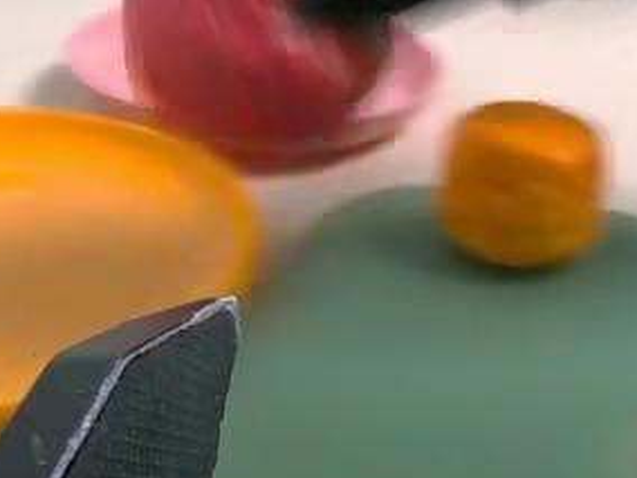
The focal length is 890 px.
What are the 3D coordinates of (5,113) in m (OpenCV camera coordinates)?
(-0.131, -0.054, 0.404)

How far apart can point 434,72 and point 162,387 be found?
410mm

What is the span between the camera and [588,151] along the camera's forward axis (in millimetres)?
320

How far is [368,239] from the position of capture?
36.2cm

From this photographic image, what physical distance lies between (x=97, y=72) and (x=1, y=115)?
69 mm

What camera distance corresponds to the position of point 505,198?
32.0 cm

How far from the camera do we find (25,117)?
40.4 cm

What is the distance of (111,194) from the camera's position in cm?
37.9

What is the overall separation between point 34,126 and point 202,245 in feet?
0.363

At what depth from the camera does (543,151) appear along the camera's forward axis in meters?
0.312

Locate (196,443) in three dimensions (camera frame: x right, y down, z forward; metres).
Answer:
(-0.012, 0.020, 0.090)

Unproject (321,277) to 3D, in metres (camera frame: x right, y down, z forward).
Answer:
(0.002, 0.014, 0.337)

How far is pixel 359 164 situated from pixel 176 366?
34.1 centimetres

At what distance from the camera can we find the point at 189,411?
8.9 cm

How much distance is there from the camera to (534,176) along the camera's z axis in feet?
1.029

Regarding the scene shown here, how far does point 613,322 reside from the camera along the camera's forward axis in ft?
1.039

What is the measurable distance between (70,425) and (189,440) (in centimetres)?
2.0
